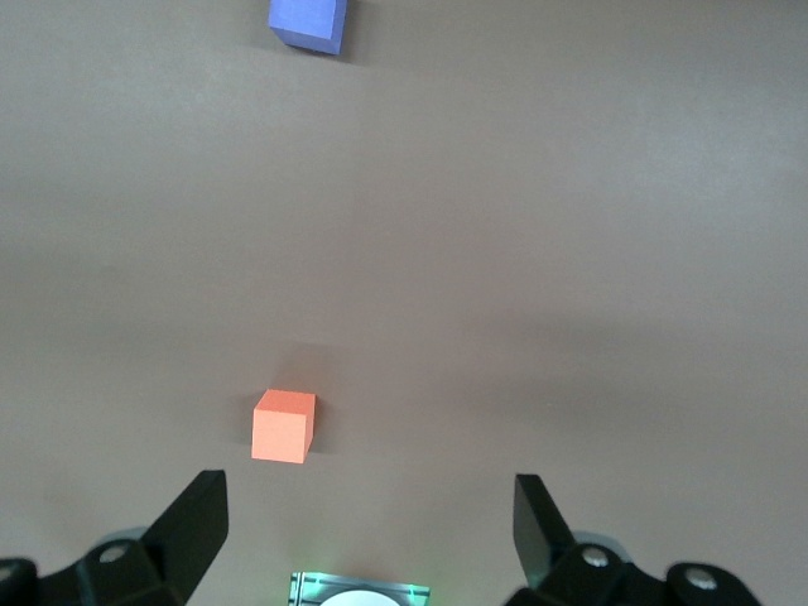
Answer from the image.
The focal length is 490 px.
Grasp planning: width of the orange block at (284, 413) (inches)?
about 2.7 in
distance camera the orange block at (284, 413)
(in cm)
about 55.8 cm
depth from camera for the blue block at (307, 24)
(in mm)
about 453 mm
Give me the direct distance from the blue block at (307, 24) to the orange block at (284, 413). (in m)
about 0.403 m
